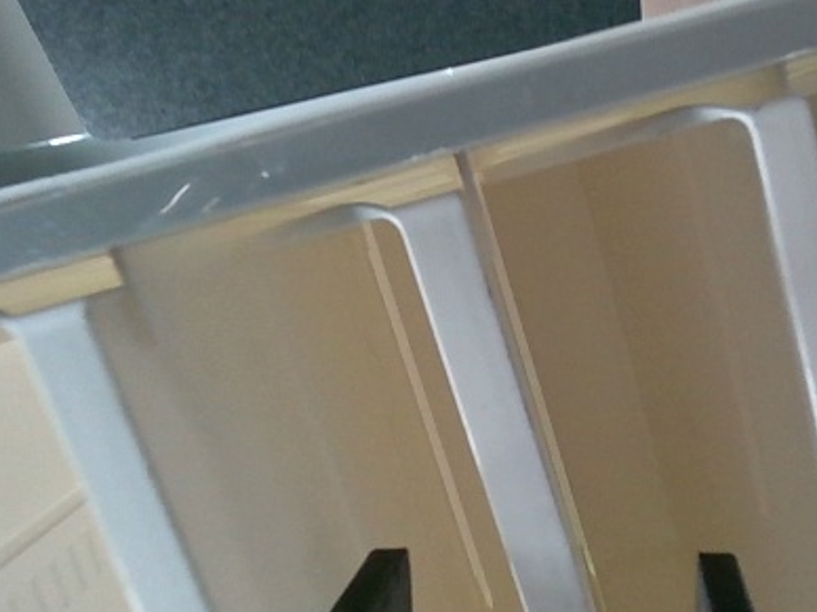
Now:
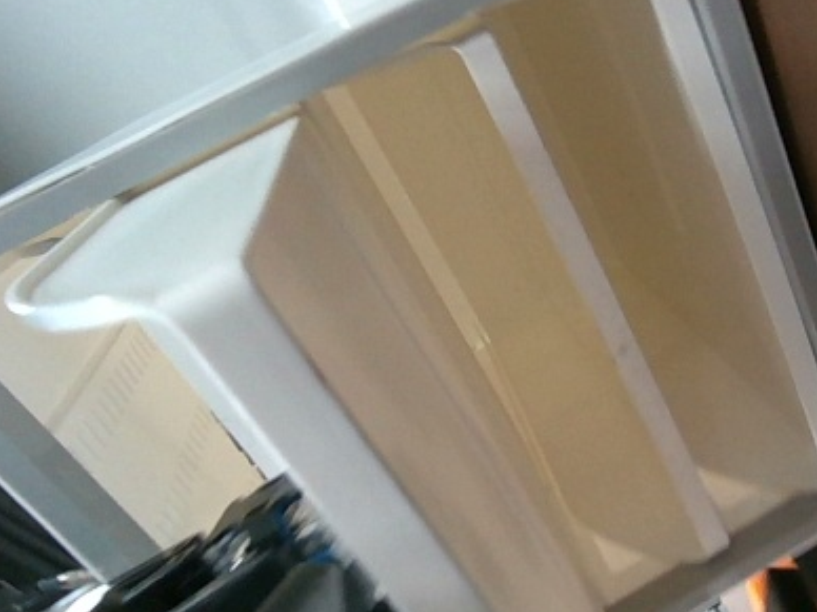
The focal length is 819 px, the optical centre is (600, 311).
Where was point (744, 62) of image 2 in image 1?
out of view
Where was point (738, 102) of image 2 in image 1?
out of view
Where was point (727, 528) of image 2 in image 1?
out of view
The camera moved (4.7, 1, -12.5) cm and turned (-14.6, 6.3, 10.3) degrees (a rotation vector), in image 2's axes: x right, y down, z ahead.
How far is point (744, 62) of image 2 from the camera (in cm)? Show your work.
Same point in image 1: out of view, so can't triangulate
Estimated depth ≈ 28.6 cm
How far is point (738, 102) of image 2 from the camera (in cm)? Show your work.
Same point in image 1: out of view, so can't triangulate
Estimated depth ≈ 29.1 cm
